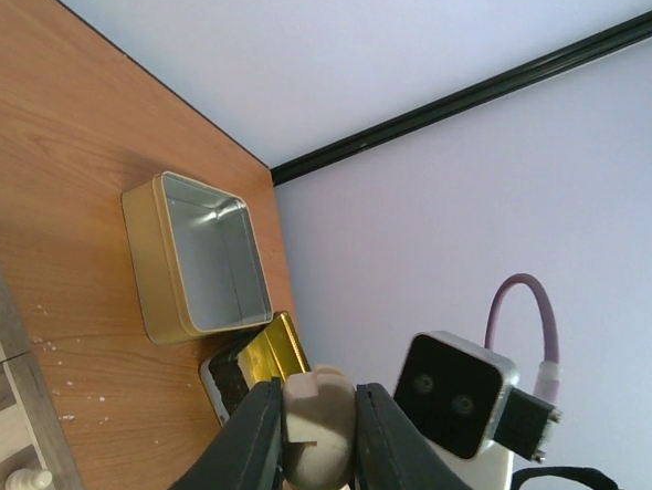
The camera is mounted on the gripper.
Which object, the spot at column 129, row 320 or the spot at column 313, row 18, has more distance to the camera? The spot at column 313, row 18.
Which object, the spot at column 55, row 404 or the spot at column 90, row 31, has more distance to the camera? The spot at column 90, row 31.
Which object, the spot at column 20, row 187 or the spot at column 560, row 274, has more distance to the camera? The spot at column 560, row 274.
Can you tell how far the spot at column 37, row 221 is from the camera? 366 mm.
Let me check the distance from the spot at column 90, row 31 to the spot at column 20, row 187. 255 mm.
